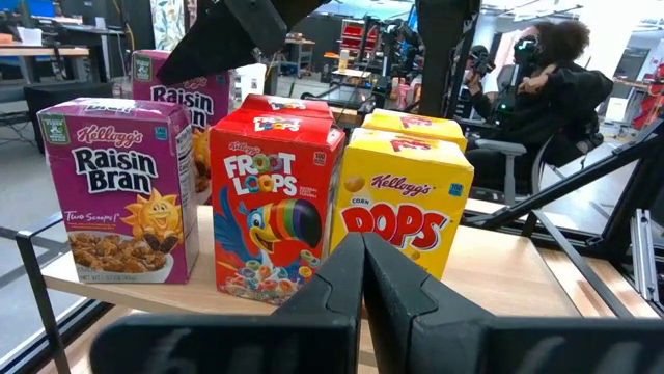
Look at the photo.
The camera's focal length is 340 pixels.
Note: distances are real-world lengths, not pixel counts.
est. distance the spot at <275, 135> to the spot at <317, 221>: 56 mm
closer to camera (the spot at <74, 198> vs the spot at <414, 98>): The spot at <74, 198>
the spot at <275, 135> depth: 188 mm
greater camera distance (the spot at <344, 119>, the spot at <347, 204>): The spot at <344, 119>
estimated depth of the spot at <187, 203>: 225 mm
